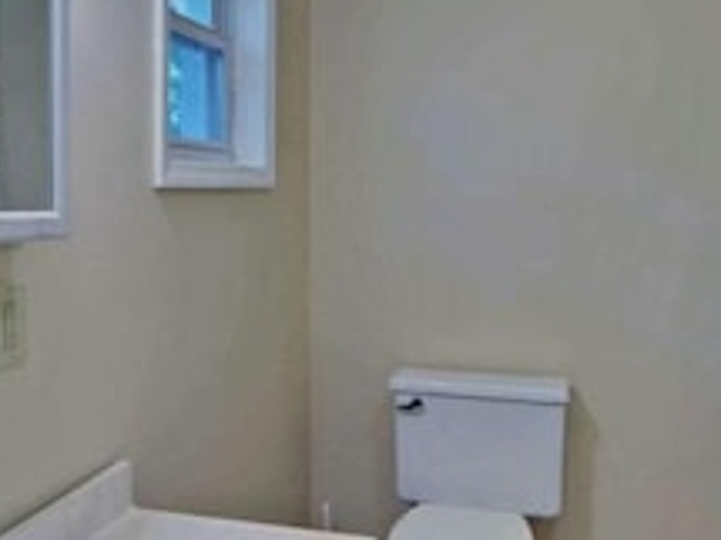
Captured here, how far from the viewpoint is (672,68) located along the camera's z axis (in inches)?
95.4

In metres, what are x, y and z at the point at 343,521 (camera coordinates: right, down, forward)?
(-0.07, 0.81, 2.78)

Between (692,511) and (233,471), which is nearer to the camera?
(233,471)

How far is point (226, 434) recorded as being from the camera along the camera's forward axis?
205 centimetres

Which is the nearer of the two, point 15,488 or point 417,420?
point 15,488

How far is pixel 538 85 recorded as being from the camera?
251 centimetres

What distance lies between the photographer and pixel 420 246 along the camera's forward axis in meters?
2.64

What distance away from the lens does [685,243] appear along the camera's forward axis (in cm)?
247

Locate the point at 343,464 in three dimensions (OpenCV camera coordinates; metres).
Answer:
(-0.07, 0.62, 2.75)

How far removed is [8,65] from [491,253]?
1.75 meters

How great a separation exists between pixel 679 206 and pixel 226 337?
137 cm

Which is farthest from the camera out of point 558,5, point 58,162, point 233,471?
point 558,5

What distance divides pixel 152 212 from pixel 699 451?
5.78 feet

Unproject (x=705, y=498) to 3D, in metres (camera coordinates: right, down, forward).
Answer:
(0.98, 0.64, 2.53)

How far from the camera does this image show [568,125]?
8.21 feet

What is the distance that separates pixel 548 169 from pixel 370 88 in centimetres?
61

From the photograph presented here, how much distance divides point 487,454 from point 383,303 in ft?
1.82

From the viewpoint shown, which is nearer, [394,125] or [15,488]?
[15,488]

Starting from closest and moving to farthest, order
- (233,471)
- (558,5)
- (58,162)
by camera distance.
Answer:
1. (58,162)
2. (233,471)
3. (558,5)

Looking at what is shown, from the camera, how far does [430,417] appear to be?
2.50 meters

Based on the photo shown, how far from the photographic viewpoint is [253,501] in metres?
2.22

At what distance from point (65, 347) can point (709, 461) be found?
1.93 metres

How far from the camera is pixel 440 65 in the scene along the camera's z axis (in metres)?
2.56
